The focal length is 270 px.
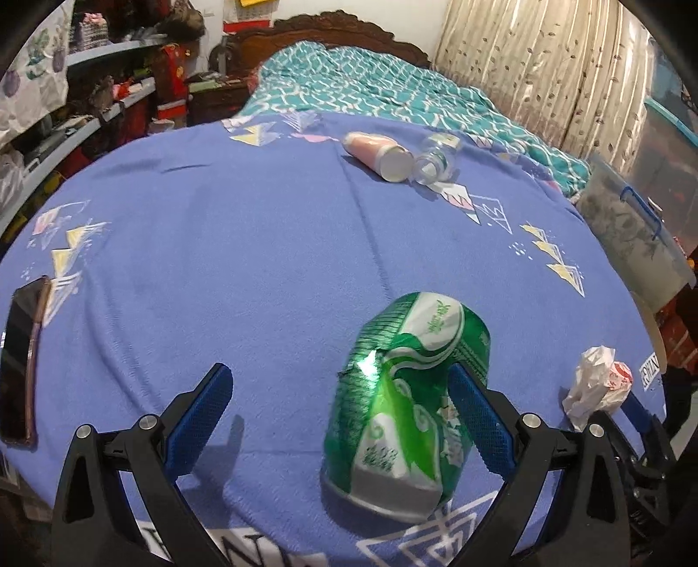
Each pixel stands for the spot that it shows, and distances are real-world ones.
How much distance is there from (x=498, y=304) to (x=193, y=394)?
0.238 metres

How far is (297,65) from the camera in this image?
50.08 inches

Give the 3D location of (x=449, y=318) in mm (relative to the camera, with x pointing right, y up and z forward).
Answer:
(51, -12, 120)

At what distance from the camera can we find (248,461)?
11.6 cm

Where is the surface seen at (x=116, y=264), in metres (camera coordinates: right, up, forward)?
(-0.202, 0.026, 0.175)

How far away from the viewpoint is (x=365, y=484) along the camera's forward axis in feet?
0.261

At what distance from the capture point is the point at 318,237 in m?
0.228

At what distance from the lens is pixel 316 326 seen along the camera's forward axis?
0.573 ft

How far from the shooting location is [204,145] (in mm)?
354

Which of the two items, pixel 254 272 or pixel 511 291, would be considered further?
pixel 511 291

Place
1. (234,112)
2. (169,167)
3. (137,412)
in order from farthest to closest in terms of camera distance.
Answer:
1. (234,112)
2. (169,167)
3. (137,412)

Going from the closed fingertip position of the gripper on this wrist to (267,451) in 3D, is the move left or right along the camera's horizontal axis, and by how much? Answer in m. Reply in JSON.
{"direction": "left", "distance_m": 0.040}

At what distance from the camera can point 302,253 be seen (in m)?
0.214

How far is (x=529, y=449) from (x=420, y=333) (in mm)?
70

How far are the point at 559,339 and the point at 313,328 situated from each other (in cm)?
23.8

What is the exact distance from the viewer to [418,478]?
7.7 centimetres

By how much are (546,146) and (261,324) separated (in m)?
1.173

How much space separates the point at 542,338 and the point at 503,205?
254mm

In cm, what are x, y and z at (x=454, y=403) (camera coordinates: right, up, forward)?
(4.7, -4.6, 9.9)

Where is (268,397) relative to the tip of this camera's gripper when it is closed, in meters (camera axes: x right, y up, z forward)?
(-0.042, -0.024, 0.011)

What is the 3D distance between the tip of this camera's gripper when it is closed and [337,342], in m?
0.039

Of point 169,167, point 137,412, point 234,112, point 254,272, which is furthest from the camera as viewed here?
point 234,112

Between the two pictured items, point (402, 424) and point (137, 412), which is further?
point (137, 412)

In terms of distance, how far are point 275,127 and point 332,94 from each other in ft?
2.107

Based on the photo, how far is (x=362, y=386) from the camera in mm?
99

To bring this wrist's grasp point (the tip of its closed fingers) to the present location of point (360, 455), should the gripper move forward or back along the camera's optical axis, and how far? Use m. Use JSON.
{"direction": "back", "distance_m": 0.048}
